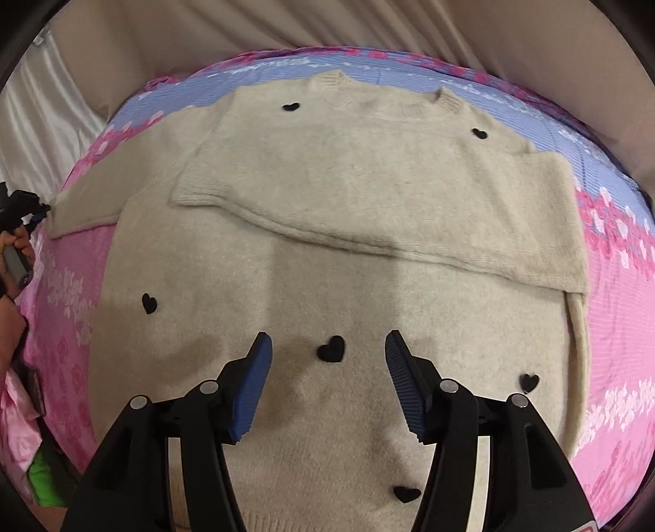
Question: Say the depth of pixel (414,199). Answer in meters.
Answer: In this image, the depth of pixel (414,199) is roughly 0.199 m.

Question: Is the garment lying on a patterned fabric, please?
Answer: Yes, it is.

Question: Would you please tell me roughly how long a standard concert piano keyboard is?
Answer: About 1.2 metres.

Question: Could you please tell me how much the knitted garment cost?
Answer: Sorry, the photo can't show its price.

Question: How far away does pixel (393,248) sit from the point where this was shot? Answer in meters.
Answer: From where the picture was taken, pixel (393,248) is about 0.186 m away.

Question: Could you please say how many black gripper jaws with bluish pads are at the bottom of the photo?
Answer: Two, one on each side.

